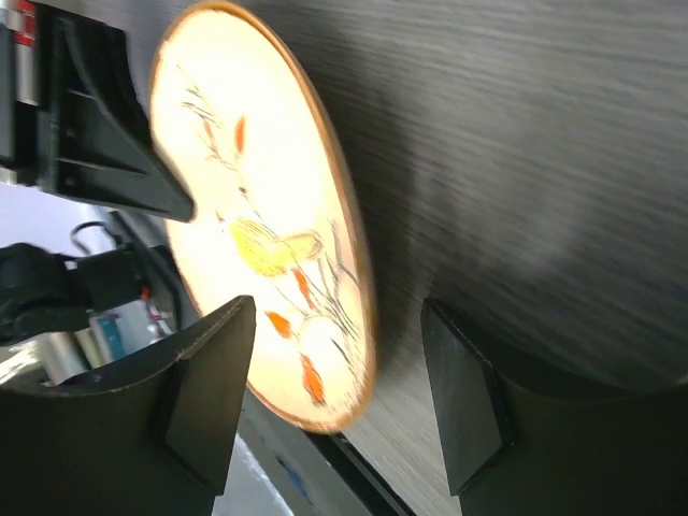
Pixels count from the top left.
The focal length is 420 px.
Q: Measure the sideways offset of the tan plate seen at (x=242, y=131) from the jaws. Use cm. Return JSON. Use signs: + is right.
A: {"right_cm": -4.3}
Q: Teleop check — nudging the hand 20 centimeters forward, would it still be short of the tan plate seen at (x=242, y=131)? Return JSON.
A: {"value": false}
